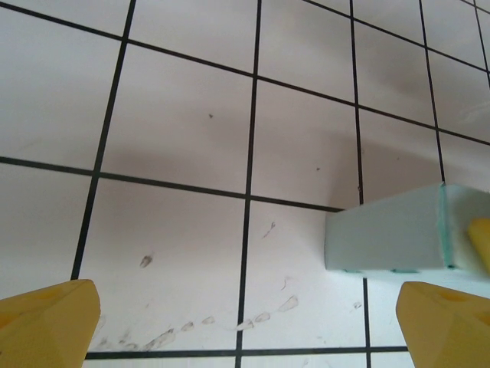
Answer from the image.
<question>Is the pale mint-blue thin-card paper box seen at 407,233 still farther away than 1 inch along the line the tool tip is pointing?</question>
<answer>Yes</answer>
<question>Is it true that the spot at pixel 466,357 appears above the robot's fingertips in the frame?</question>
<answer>No</answer>
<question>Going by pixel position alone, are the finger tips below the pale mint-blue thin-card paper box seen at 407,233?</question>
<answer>Yes</answer>
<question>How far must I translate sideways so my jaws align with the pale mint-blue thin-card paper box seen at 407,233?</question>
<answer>Right by 0.083 meters</answer>
